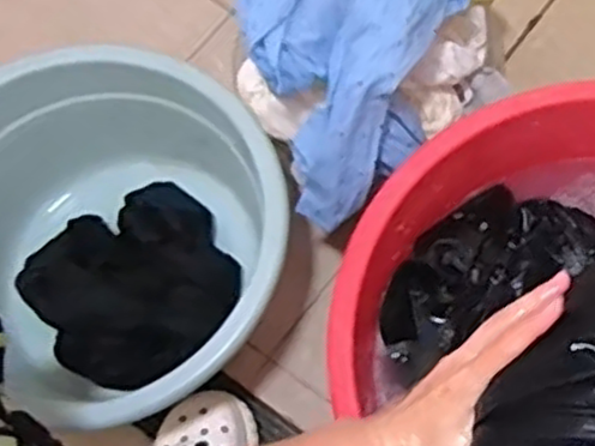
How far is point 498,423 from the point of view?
0.437m

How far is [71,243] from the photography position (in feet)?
3.267

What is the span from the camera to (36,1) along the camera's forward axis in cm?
117.2

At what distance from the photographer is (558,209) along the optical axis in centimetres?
81.7

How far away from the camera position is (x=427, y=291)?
805mm

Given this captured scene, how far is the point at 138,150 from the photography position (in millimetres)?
994

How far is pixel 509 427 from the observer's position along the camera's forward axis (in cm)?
43.0

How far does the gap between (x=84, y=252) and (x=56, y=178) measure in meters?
0.087

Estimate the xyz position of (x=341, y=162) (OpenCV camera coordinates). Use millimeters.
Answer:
(46, -55, 792)

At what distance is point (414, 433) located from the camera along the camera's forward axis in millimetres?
482

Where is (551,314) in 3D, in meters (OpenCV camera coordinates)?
(0.145, 0.052, 0.444)

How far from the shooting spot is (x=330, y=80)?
0.786 metres

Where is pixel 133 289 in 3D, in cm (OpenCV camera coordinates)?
(-16.8, 7.7, 94.1)
